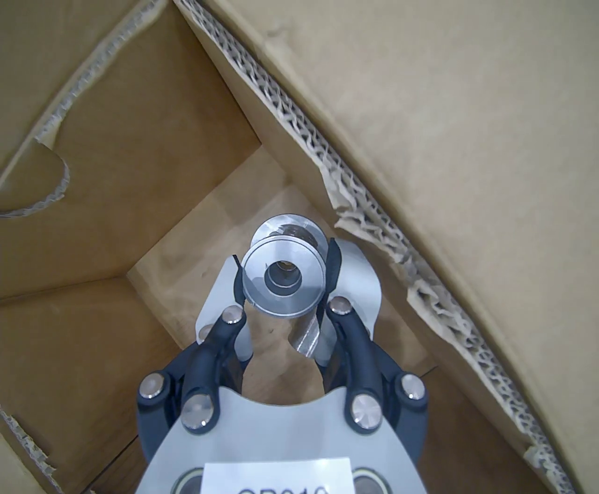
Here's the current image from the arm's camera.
Any idea how far the metal spool at x=254, y=285 is from the spot at x=389, y=25 (inches)? Number only. 4.4
What's the camera's distance to the metal spool at x=254, y=285 (inches)? Number only. 4.2
Which one's nearer, the spot at x=259, y=5 or the spot at x=84, y=204? spot at x=259, y=5
Estimate depth: the spot at x=135, y=345. Give it in inches. Number only. 8.6
Which object lies further away from the lens, the spot at x=389, y=25 or the spot at x=200, y=38? spot at x=200, y=38
